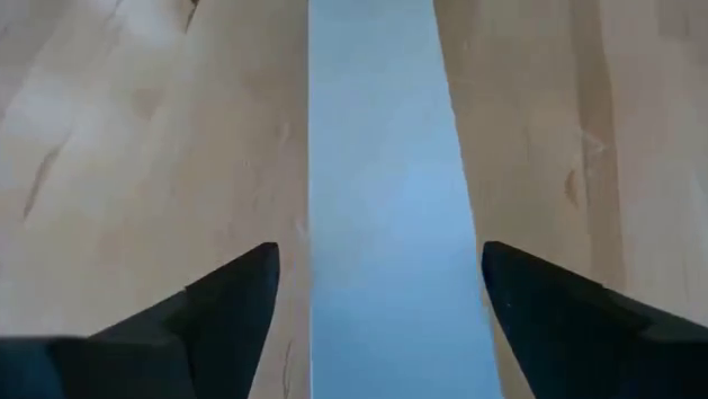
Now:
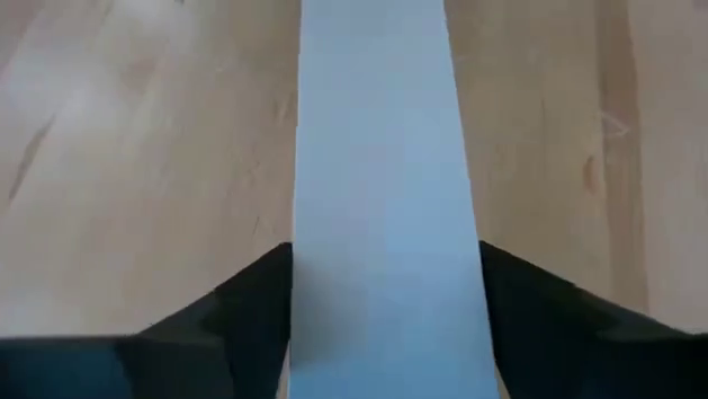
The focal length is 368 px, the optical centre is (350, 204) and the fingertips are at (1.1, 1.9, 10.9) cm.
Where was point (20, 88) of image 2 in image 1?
[31, 110]
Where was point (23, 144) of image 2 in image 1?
[35, 164]
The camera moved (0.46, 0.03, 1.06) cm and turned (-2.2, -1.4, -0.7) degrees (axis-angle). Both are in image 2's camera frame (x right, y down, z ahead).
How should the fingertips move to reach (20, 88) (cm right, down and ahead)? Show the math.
In image 1: (31, 110)
Lens distortion: small
Without the rotation = (31, 110) rotated by (2.2, 1.4, 0.7) degrees = (44, 93)
Parallax in x = 44 - 20 = 24 px
Pixels from centre = 44 - 350 = -306 px
Depth = (focal length * move right - pixels from centre * move ahead) / parallax = (368 * 0.46 - (-306) * 1.06) / 24 = (169.28 - (-324.36)) / 24 = 493.64 / 24 = 20.6 cm
Right of the camera ~ -18.7 cm
Down from the camera ~ -6.5 cm
Offset = (right, down, depth) - fingertips = (-18.7, -6.5, 20.6) - (1.1, 1.9, 10.9) = (-19.8, -8.4, 9.7) cm
Would closing now pinch that exact spot? no
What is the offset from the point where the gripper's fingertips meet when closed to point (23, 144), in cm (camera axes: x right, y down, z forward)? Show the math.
In image 1: (35, 164)
Lens distortion: small
Without the rotation = (35, 164) rotated by (2.2, 1.4, 0.7) degrees = (49, 147)
Parallax in x = 49 - 23 = 26 px
Pixels from centre = 49 - 350 = -301 px
Depth = (focal length * move right - pixels from centre * move ahead) / parallax = (368 * 0.46 - (-301) * 1.06) / 26 = (169.28 - (-319.06)) / 26 = 488.34 / 26 = 18.8 cm
Right of the camera ~ -17.0 cm
Down from the camera ~ -3.1 cm
Offset = (right, down, depth) - fingertips = (-17.0, -3.1, 18.8) - (1.1, 1.9, 10.9) = (-18.1, -5.0, 7.9) cm
Would closing now pinch that exact spot? no
